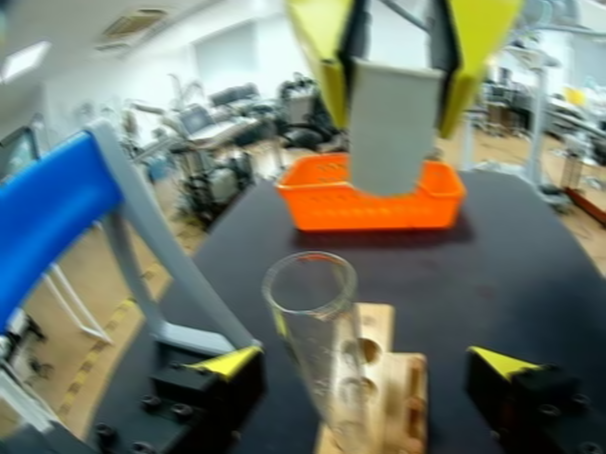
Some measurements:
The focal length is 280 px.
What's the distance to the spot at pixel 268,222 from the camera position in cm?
Approximately 53.2 cm.
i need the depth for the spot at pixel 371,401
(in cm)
Approximately 13.9 cm.
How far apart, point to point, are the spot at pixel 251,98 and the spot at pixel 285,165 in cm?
Approximately 285.5 cm.
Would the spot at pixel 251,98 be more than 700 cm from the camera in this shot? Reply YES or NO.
NO.
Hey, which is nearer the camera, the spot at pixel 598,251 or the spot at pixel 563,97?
The spot at pixel 598,251.
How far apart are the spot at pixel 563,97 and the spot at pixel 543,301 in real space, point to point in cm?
Approximately 514.1 cm.
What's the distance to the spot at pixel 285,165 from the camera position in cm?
Approximately 323.0 cm.
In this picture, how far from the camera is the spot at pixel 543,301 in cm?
Approximately 23.7 cm.
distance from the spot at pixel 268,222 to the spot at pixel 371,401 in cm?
Approximately 42.1 cm.
